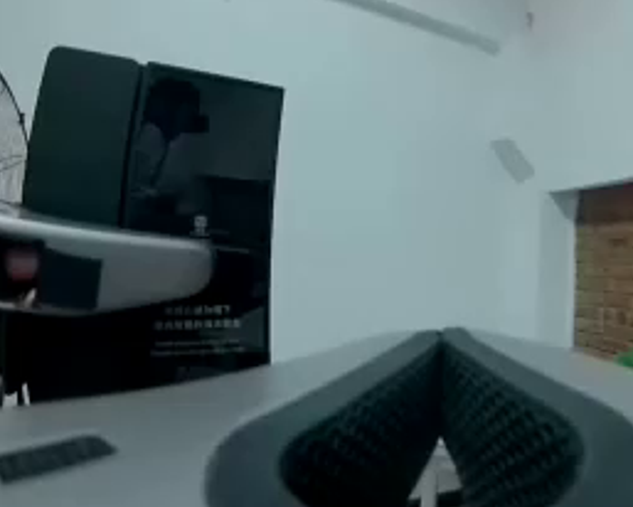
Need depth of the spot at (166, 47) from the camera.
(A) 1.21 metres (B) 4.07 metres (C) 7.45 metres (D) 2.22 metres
(A) 1.21 metres
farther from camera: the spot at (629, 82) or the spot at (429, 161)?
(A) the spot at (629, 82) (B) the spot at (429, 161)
(B) the spot at (429, 161)
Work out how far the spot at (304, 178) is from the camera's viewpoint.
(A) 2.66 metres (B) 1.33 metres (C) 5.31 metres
(B) 1.33 metres
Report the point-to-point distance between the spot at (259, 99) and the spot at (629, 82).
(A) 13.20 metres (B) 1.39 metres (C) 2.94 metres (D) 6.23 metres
(B) 1.39 metres
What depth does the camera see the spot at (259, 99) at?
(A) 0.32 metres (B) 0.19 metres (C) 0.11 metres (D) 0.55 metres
(B) 0.19 metres
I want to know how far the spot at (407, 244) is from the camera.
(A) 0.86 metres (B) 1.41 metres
(B) 1.41 metres
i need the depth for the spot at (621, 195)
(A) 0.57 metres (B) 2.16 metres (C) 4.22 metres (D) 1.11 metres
(D) 1.11 metres
